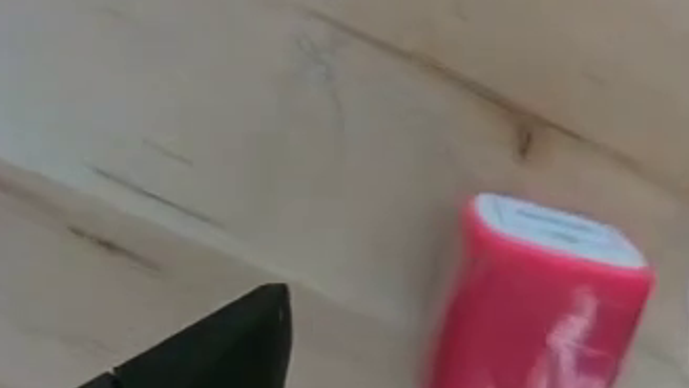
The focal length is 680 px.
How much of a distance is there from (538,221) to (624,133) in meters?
0.03

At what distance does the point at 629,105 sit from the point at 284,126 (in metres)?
0.06

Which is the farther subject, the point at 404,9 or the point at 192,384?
the point at 404,9

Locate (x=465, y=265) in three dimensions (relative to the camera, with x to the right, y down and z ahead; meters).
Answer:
(0.018, 0.011, 0.101)

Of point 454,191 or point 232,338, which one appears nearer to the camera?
point 232,338

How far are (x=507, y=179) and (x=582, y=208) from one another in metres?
0.01

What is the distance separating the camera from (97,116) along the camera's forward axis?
0.431ft

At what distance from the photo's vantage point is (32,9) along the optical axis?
0.13 meters

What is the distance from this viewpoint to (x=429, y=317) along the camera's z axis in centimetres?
13.0

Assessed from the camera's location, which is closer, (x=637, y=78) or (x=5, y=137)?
(x=637, y=78)

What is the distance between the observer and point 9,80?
0.434ft

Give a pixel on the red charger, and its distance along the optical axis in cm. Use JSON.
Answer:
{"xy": [530, 345], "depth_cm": 9.9}

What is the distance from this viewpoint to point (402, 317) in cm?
13.1

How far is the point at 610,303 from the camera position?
97mm

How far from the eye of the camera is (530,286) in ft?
0.32

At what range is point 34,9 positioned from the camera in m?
0.13

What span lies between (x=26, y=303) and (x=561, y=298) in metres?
0.10

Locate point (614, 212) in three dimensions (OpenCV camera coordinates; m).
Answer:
(0.049, 0.003, 0.118)
